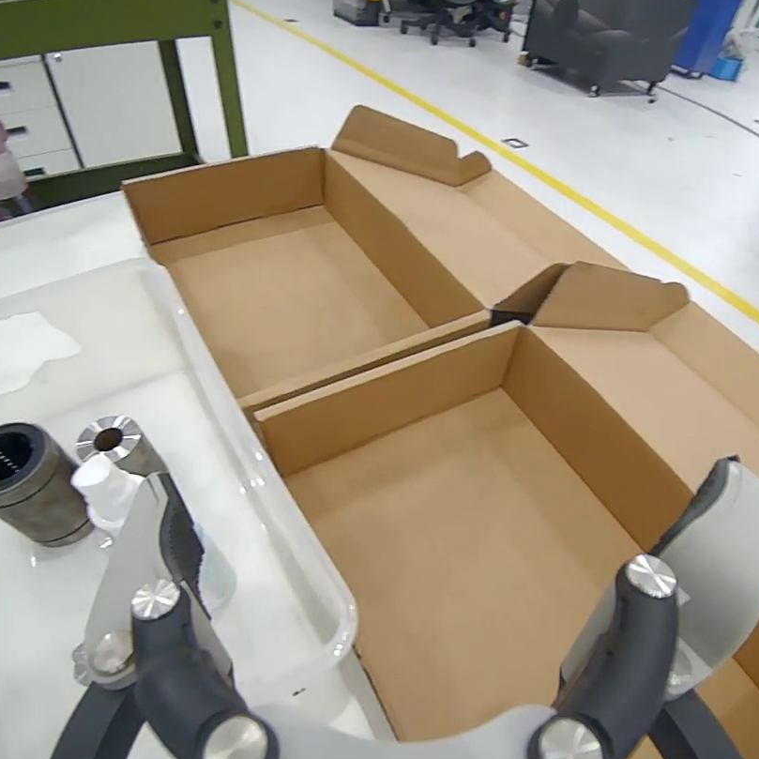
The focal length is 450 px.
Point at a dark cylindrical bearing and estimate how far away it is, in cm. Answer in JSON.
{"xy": [22, 483], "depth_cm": 24.0}
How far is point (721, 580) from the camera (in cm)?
8.2
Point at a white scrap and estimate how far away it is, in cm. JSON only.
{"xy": [8, 353], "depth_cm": 29.4}
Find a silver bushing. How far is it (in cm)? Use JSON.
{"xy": [111, 438], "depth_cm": 28.9}
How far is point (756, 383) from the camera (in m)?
0.423
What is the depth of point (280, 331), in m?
0.413
